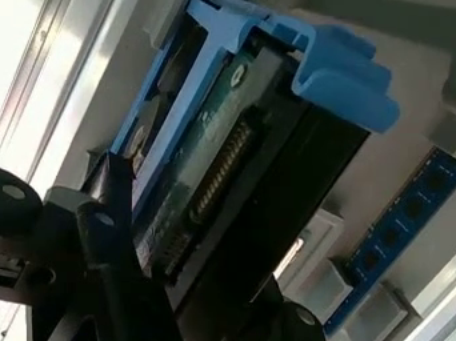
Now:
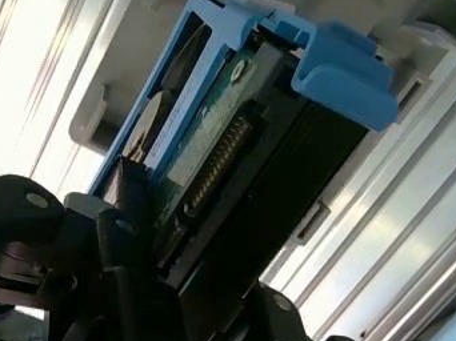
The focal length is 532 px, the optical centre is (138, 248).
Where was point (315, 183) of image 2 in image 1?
on the gripper
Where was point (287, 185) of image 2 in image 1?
on the gripper
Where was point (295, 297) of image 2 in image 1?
out of view
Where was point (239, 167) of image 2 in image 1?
on the gripper
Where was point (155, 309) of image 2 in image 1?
on the gripper
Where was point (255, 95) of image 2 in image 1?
on the gripper
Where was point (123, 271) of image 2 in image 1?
on the gripper
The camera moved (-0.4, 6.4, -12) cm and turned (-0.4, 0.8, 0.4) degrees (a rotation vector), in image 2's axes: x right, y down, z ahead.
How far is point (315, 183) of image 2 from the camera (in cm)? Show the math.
In image 1: it moves with the camera, so can't triangulate
Depth ≈ 9.7 cm
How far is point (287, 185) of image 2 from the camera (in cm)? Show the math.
In image 1: it moves with the camera, so can't triangulate
Depth ≈ 9.8 cm
